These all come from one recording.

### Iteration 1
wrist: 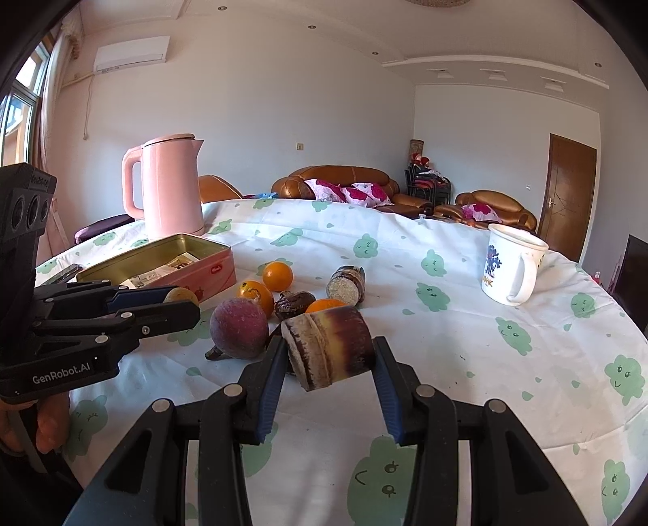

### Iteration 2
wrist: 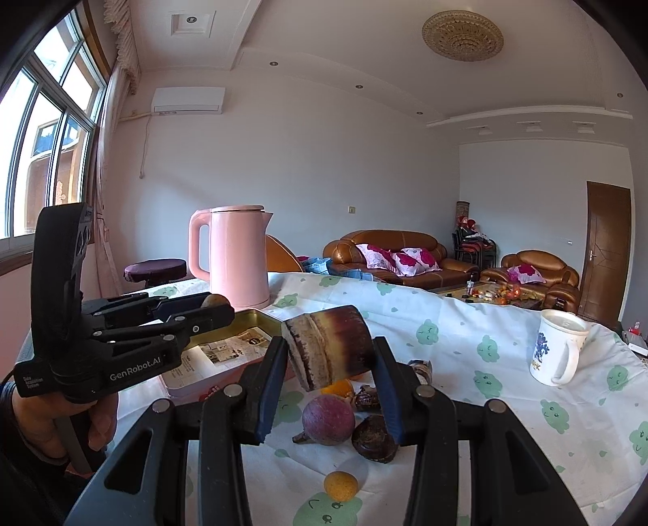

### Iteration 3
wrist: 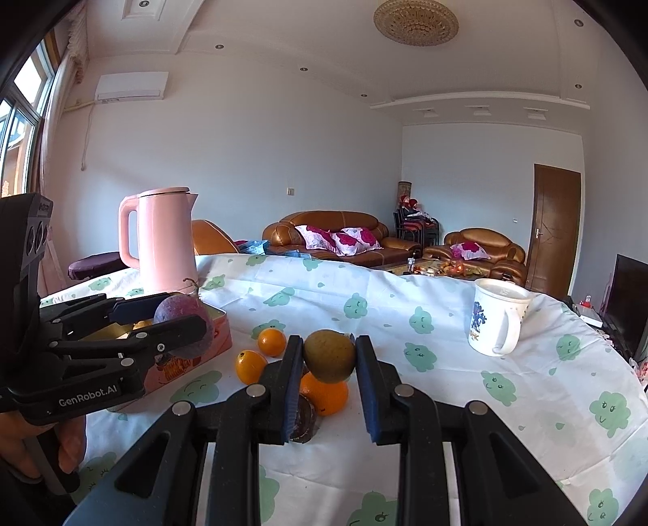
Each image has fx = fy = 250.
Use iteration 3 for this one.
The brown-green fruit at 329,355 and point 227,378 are 7.6 inches apart.
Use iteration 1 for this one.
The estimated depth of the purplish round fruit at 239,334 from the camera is 6.8 inches.
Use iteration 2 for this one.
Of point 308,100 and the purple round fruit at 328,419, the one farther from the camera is point 308,100.
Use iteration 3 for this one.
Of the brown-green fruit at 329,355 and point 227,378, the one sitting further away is point 227,378.
